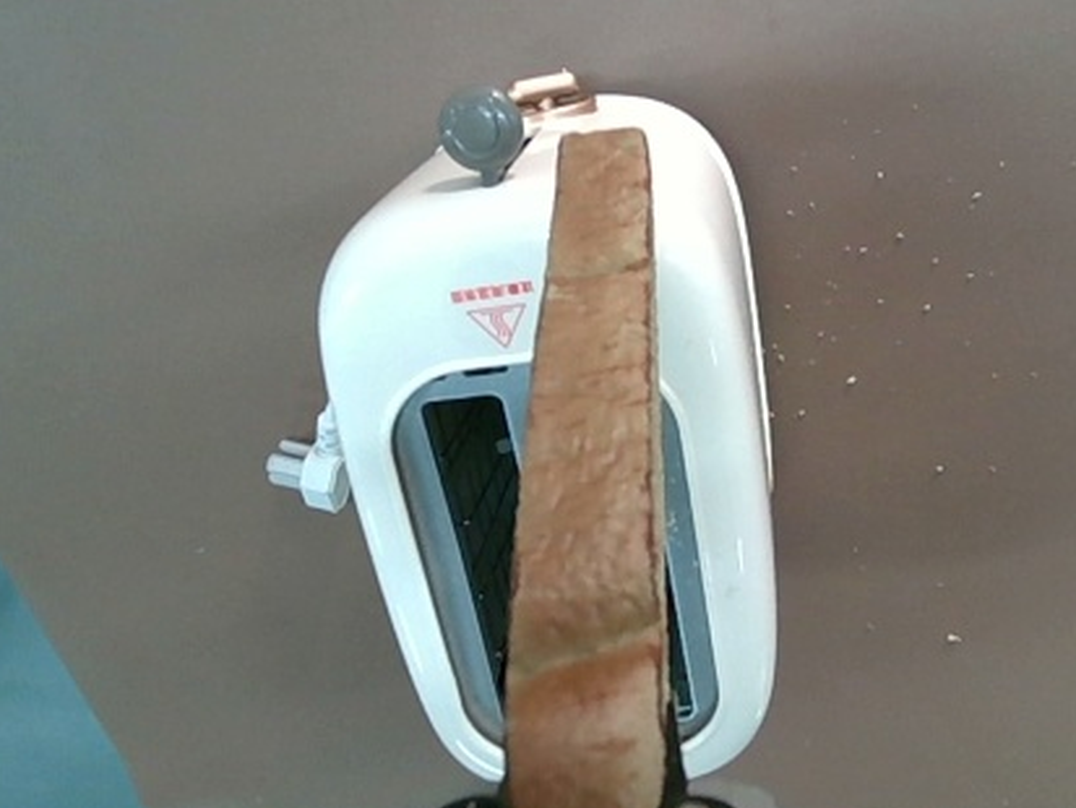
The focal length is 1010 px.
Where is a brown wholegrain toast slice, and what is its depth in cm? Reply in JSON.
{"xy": [595, 533], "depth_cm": 12.5}
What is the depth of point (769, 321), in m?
0.46
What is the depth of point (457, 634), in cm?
33.5
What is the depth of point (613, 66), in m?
0.42
